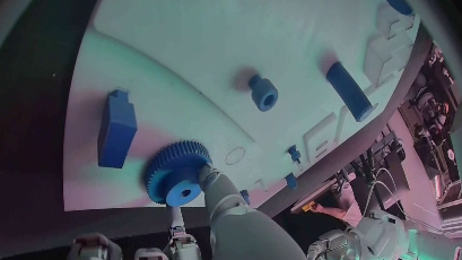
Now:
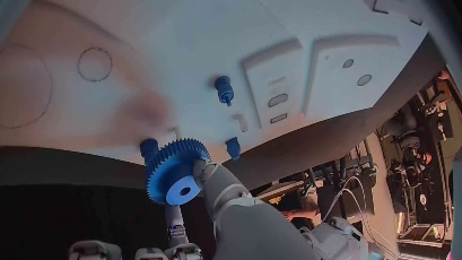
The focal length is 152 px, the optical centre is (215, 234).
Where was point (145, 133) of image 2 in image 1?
[242, 184]
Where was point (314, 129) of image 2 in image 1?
[343, 143]
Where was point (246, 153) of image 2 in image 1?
[296, 177]
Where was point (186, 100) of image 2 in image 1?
[271, 160]
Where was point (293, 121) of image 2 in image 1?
[329, 147]
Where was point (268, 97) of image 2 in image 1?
[316, 144]
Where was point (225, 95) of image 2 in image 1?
[297, 155]
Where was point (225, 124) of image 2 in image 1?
[288, 166]
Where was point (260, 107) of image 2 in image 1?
[311, 150]
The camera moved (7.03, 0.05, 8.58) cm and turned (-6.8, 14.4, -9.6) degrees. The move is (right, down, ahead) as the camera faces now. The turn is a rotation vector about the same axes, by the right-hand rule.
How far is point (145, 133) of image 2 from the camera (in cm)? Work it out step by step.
Match in image 1: (242, 184)
Lens distortion: too large to triangulate
Estimated depth ≈ 13.9 cm
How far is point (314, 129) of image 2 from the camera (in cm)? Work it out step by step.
Match in image 1: (343, 143)
Lens distortion: too large to triangulate
Estimated depth ≈ 22.8 cm
